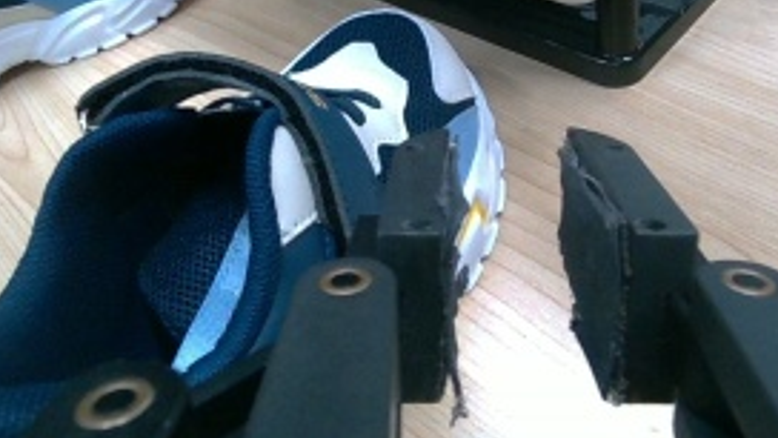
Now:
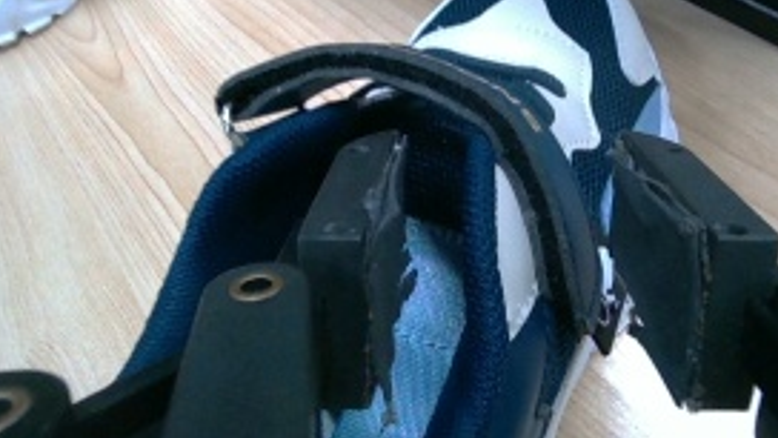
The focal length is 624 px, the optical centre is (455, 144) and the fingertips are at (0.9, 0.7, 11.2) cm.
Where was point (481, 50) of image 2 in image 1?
[319, 82]
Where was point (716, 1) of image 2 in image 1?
[538, 50]
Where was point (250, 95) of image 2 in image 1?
[102, 101]
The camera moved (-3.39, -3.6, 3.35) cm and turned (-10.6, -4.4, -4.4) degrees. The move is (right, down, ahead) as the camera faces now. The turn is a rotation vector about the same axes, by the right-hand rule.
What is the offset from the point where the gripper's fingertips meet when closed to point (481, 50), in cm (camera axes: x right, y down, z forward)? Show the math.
In image 1: (319, 82)
Lens distortion: small
Without the rotation = (319, 82) rotated by (10.6, 4.4, 4.4) degrees = (374, -45)
Parallax in x = 374 - 481 = -107 px
Pixels from centre = 374 - 455 = -81 px
Depth = (focal length * move right - pixels from centre * move ahead) / parallax = (624 * (-3.39) - (-81) * 3.35) / (-107) = (-2115.36 - (-271.35)) / (-107) = -1844.01 / (-107) = 17.2 cm
Right of the camera = (x - centre x) * depth / focal length = (481 - 455) * 17.2 / 624 = 0.7 cm
Down from the camera = (y - centre y) * depth / focal length = (50 - 144) * 17.2 / 624 = -2.6 cm
From the fingertips = (right, down, depth) - fingertips = (0.7, -2.6, 17.2) - (0.9, 0.7, 11.2) = (-0.2, -3.3, 6.0) cm
Between the fingers? no
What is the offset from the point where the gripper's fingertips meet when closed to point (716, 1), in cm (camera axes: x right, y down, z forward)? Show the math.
In image 1: (538, 50)
Lens distortion: small
Without the rotation = (538, 50) rotated by (10.6, 4.4, 4.4) degrees = (605, -66)
Parallax in x = 605 - 716 = -111 px
Pixels from centre = 605 - 455 = 150 px
Depth = (focal length * move right - pixels from centre * move ahead) / parallax = (624 * (-3.39) - 150 * 3.35) / (-111) = (-2115.36 - 502.5) / (-111) = -2617.86 / (-111) = 23.6 cm
Right of the camera = (x - centre x) * depth / focal length = (716 - 455) * 23.6 / 624 = 9.9 cm
Down from the camera = (y - centre y) * depth / focal length = (1 - 144) * 23.6 / 624 = -5.4 cm
From the fingertips = (right, down, depth) - fingertips = (9.9, -5.4, 23.6) - (0.9, 0.7, 11.2) = (9.0, -6.1, 12.4) cm
Between the fingers? no
